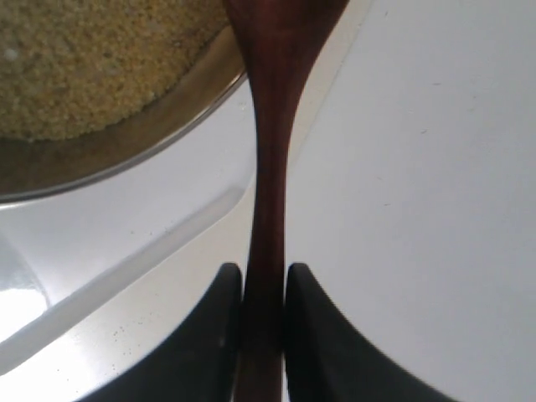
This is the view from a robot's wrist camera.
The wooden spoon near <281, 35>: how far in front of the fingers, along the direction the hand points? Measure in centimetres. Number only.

1.9

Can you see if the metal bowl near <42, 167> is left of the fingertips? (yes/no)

Yes

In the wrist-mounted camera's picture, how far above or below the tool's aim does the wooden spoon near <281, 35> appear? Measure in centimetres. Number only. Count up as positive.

7.0

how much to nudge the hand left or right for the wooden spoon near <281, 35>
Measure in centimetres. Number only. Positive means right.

0.5

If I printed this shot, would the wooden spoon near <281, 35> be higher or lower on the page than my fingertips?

Higher

